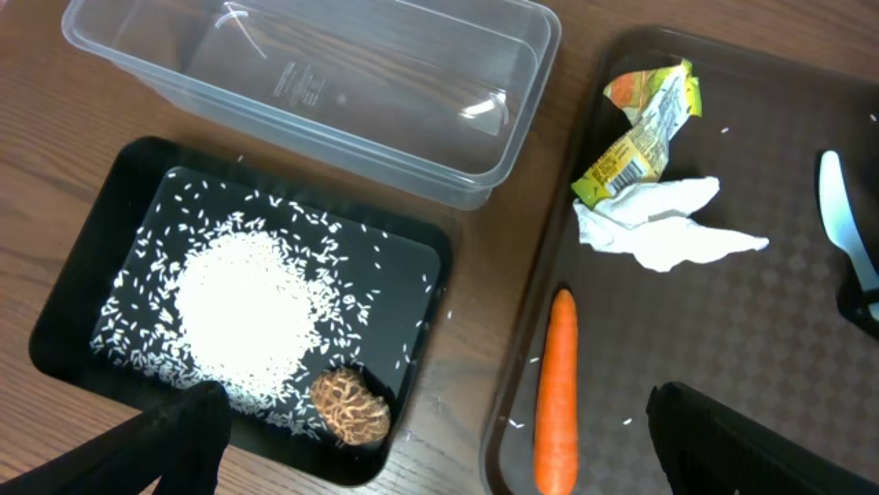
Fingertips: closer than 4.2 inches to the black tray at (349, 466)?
no

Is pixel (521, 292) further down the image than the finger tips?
no

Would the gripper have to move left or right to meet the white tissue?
right

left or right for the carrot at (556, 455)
right

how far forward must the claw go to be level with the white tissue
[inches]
~9.1 inches

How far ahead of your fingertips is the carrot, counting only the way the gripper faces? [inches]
~5.4 inches

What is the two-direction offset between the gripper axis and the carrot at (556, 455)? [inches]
right: 3.0 inches; down: 7.3 inches

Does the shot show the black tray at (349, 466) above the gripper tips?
no

